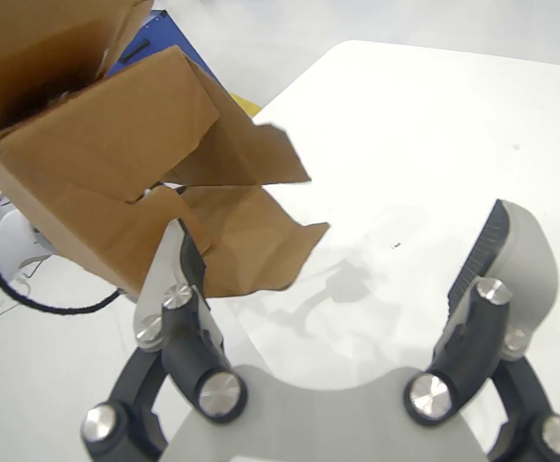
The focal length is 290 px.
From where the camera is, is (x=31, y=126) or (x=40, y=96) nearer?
(x=31, y=126)

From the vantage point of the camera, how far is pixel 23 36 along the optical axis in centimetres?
8.9

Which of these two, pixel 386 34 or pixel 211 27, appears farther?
pixel 211 27

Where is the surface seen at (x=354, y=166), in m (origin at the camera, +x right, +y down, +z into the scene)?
(0.122, -0.103, 0.439)

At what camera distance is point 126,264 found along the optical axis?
12.5 cm

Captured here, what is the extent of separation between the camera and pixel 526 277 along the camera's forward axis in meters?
0.067

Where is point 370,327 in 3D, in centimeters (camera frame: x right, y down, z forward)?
(10.1, 10.5, 31.5)

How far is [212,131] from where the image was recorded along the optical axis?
15.5 centimetres

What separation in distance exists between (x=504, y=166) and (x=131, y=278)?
16.12 inches

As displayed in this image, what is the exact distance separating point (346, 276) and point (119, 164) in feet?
0.966

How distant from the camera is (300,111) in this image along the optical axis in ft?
1.926

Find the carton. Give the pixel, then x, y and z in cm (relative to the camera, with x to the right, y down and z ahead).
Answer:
(93, 139), at (-6.8, -3.3, 10.8)

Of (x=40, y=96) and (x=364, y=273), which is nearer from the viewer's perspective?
(x=40, y=96)

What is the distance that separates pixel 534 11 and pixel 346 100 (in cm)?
178.0

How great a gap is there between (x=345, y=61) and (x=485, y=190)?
465mm

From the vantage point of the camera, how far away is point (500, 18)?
135.7 cm

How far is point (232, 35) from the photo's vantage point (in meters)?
3.227

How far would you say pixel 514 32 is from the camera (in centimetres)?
125.7
